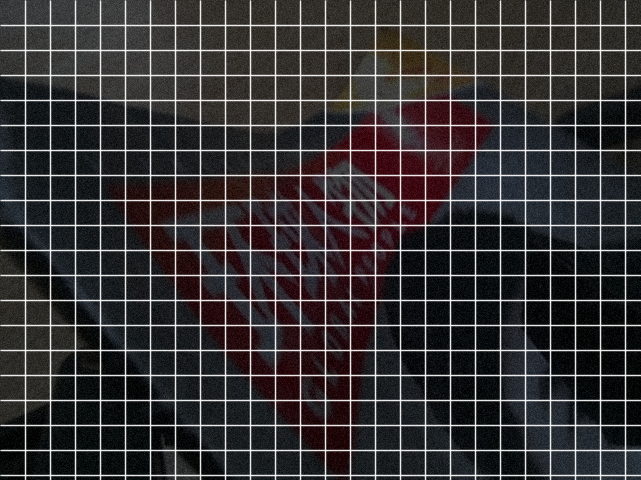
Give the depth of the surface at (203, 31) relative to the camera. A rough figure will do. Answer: 0.21 metres
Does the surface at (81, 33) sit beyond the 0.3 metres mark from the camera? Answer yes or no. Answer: No
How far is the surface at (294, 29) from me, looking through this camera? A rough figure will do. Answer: 0.22 metres
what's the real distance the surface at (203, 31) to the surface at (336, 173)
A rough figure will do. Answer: 0.11 metres
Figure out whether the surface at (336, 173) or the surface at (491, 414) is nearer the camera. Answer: The surface at (491, 414)
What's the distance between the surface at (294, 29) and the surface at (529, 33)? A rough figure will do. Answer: 0.14 metres
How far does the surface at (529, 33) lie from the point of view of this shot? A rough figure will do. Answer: 0.25 metres
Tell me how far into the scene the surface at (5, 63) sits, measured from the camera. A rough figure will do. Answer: 0.19 metres
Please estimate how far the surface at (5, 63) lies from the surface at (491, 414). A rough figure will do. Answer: 0.23 metres
